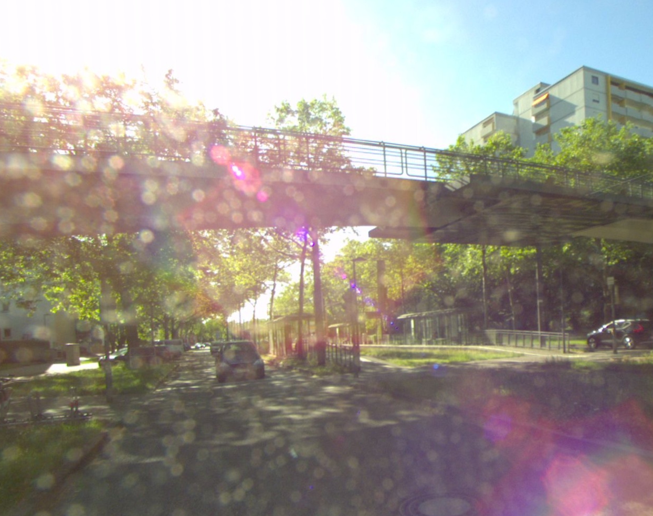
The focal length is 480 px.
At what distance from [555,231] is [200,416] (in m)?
14.2

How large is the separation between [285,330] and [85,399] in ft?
46.4

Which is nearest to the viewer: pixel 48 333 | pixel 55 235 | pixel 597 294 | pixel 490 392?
pixel 490 392

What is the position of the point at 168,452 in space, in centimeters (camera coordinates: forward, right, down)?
(773, -245, 310)

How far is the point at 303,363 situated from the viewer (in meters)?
24.1

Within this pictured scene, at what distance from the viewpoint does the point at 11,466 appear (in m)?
6.69

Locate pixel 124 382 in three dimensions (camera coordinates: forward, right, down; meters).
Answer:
(20.10, -7.80, 5.04)

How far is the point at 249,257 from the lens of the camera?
41711 mm

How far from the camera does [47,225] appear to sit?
38.5 feet

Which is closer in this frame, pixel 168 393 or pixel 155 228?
pixel 155 228

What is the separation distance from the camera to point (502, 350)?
22.5 meters

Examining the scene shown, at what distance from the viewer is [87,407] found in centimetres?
1435

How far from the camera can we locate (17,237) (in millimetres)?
12187

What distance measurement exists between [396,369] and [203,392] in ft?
24.1

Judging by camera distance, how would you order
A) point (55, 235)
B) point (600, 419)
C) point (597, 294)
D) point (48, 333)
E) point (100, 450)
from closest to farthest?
1. point (600, 419)
2. point (100, 450)
3. point (55, 235)
4. point (597, 294)
5. point (48, 333)

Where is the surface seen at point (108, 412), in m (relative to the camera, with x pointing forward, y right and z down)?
(13.07, -5.50, 4.07)

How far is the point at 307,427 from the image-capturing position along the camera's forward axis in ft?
28.4

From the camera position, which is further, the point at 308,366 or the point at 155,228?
the point at 308,366

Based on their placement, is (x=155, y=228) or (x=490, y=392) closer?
(x=490, y=392)

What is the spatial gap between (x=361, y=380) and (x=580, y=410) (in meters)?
9.50

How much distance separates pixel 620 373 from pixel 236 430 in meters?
9.92

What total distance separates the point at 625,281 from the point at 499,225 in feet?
125

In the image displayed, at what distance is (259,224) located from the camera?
1382 centimetres
